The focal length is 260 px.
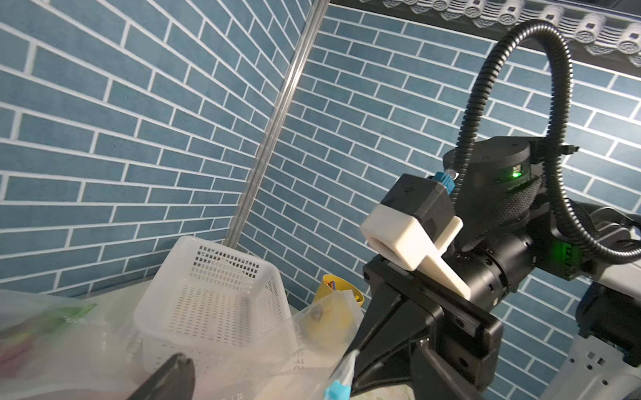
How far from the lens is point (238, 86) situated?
0.643m

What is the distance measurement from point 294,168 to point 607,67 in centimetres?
75.6

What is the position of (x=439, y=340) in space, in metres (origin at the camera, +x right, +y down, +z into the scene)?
(0.084, 0.094, 0.187)

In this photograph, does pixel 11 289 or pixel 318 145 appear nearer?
pixel 11 289

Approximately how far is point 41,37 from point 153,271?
1.596 feet

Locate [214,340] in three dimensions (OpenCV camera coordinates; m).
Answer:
(-0.216, 0.266, 0.498)

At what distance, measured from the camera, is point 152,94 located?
45.0 cm

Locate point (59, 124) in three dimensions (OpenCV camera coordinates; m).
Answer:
(-0.373, -0.102, 0.344)

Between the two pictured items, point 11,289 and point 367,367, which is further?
point 11,289

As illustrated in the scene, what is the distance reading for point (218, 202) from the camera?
751 mm

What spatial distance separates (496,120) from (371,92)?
1.039 ft

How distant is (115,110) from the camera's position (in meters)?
0.404

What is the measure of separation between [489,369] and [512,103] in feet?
2.236

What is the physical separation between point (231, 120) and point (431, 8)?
1.966ft

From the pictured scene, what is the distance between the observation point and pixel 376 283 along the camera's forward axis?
0.713 ft

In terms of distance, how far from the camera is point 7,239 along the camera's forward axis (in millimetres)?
336

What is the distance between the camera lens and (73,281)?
44.6 cm

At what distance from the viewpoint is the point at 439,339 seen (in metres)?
0.186

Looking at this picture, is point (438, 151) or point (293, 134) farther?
point (293, 134)

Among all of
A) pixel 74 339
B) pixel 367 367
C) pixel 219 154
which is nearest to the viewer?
pixel 367 367

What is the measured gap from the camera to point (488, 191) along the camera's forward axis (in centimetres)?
20.4

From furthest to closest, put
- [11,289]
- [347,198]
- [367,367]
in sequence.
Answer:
[347,198], [11,289], [367,367]

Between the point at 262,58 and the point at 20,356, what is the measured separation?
2.263 ft
